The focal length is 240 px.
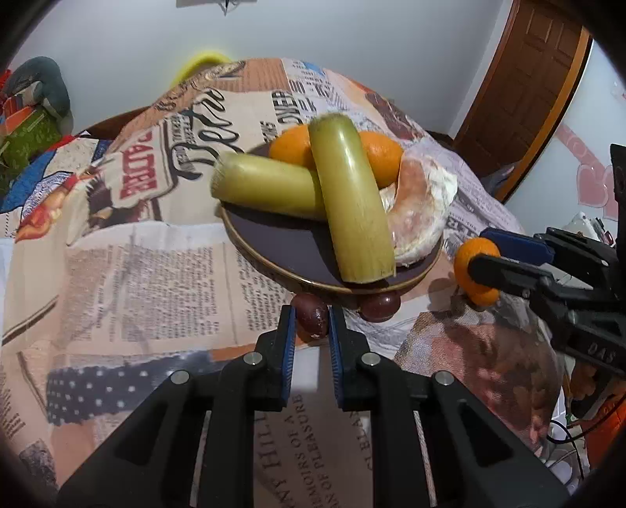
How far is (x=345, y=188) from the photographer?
5.30 inches

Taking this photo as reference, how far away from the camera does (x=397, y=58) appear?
1168 mm

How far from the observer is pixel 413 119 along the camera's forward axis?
169.2 centimetres

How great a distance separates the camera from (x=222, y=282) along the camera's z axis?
5.59 inches

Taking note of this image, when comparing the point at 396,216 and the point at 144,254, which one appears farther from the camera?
the point at 396,216

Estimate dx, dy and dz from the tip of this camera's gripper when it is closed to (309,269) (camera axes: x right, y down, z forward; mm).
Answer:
(-3, -24, 18)

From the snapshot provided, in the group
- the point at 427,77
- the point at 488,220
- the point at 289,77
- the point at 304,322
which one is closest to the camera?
the point at 304,322

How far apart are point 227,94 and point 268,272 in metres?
0.368

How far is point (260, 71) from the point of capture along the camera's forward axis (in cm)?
39.9

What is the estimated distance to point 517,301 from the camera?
0.559 feet

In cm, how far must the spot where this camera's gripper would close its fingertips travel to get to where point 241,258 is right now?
6.3

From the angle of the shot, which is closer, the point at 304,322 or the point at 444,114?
the point at 304,322

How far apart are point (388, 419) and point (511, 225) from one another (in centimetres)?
39.0

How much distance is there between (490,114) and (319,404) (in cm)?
232.9

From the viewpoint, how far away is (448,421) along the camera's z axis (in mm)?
46

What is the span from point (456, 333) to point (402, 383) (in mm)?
114

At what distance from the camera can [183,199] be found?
17.1 centimetres

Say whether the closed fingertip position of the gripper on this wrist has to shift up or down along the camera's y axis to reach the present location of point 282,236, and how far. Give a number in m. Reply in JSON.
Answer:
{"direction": "up", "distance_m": 0.046}

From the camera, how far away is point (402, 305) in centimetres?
15.8

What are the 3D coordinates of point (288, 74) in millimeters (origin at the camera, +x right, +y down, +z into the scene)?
(-57, -392, 423)

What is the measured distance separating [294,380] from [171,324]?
3.00 inches

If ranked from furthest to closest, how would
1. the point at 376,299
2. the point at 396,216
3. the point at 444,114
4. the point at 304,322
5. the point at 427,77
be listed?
the point at 444,114 → the point at 427,77 → the point at 396,216 → the point at 376,299 → the point at 304,322

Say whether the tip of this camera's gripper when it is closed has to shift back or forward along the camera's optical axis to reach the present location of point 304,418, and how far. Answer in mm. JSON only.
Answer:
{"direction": "back", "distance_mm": 28}

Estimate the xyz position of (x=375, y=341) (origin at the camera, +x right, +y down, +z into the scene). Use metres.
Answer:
(0.039, 0.056, 0.141)

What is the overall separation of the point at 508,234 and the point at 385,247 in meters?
0.096

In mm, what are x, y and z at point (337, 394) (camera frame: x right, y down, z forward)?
(8, 51, 74)

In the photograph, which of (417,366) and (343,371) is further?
(417,366)
